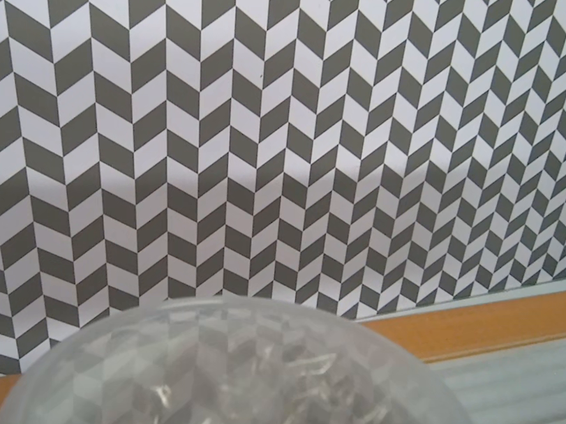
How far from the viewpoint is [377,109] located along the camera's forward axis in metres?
0.422

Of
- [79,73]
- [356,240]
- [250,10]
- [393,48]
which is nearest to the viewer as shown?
[79,73]

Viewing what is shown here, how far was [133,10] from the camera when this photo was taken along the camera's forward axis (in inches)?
12.20

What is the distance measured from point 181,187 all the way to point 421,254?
0.839 feet

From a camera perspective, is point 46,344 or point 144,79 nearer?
point 144,79

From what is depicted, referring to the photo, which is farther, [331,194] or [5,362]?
[331,194]

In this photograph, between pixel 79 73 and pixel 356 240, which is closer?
pixel 79 73

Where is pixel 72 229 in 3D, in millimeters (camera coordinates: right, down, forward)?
(-163, 14, 343)

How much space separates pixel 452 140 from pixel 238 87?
0.212m

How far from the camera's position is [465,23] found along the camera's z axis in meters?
0.422

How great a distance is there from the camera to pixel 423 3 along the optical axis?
40.1cm

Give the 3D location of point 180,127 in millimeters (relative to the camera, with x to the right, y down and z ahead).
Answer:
(-80, -61, 356)

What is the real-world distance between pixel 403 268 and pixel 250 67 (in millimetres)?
248

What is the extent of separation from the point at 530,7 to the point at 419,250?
221 millimetres

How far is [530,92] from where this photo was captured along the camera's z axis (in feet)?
1.571

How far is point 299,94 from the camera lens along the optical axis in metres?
0.391

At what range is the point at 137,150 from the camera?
13.62 inches

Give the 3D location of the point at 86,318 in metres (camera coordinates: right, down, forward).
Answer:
(-0.163, 0.084, 0.367)

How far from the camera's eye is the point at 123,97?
0.328 m

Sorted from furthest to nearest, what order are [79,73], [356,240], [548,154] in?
[548,154]
[356,240]
[79,73]

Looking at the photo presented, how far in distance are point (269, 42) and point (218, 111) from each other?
63 millimetres

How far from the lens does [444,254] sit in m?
0.515

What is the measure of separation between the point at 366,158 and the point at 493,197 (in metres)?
0.159
